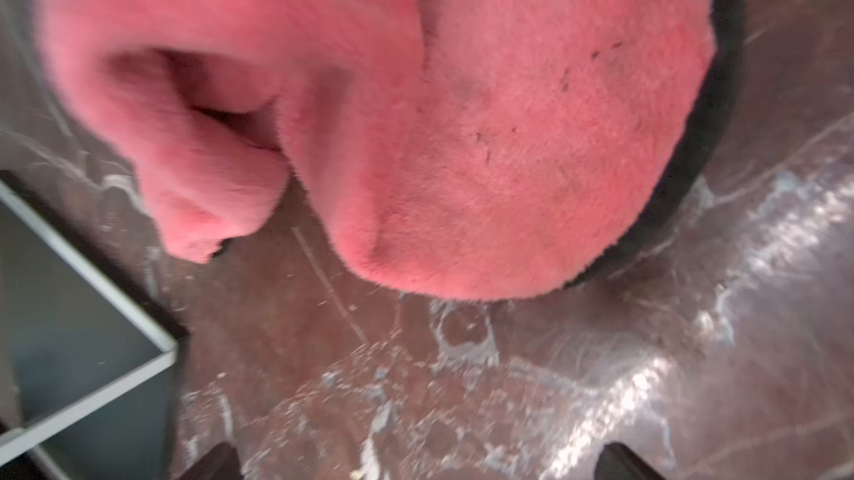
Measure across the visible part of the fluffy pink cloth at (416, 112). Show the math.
Physical span ≈ 15.4 cm
Edge pixels: (73, 112), (688, 112)
Span in pixels = 688 - 73 = 615 px
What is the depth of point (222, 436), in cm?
24.8
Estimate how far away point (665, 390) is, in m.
0.12
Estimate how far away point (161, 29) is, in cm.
7.7
